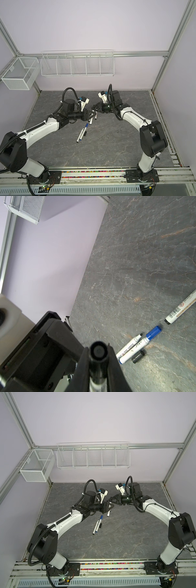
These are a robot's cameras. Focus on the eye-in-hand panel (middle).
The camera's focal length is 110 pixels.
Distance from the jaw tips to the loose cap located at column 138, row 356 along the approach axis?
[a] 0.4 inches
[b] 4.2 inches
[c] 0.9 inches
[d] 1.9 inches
b
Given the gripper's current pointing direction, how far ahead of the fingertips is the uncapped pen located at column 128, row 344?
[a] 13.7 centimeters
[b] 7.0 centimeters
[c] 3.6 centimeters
a
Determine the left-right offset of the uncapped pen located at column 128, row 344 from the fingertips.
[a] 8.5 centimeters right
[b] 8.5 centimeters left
a
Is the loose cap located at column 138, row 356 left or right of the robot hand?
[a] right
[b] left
a
